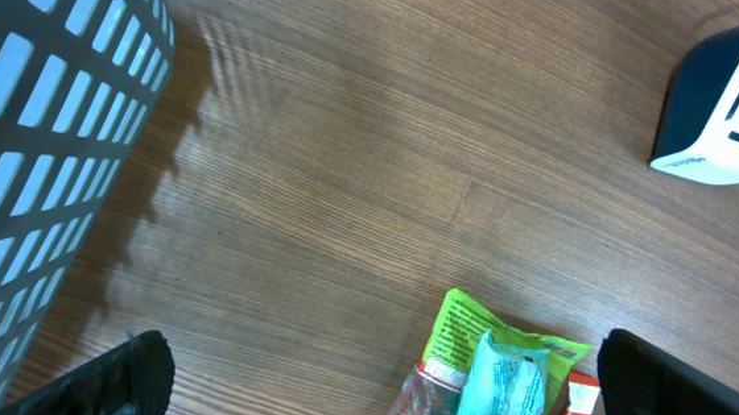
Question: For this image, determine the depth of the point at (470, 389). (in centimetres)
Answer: about 31.7 centimetres

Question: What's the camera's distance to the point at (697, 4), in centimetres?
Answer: about 37.8 centimetres

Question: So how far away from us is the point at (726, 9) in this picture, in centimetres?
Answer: about 38.4 centimetres

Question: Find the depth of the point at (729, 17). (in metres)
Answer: about 0.384 metres

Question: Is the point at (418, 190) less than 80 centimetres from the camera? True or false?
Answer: true

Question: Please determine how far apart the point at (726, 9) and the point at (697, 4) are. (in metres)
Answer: about 0.033 metres

